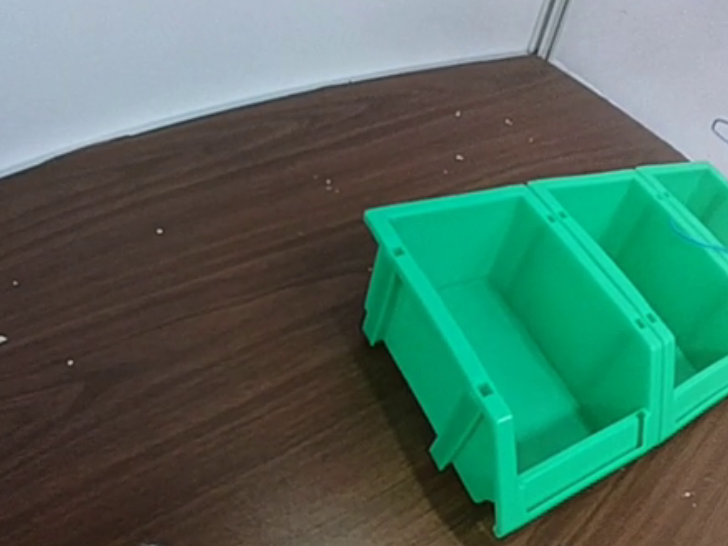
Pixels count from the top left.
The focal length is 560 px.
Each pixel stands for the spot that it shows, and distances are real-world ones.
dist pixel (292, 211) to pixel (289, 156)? My estimate is 0.074 m.
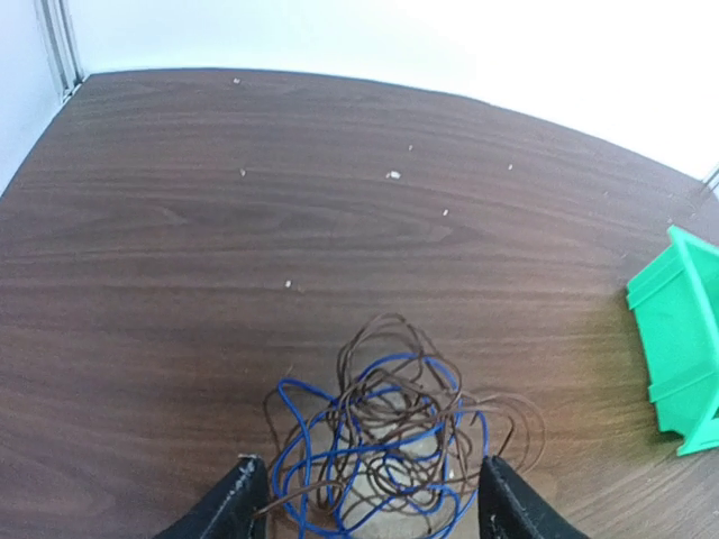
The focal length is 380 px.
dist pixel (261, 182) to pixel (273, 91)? My estimate is 0.145 m.
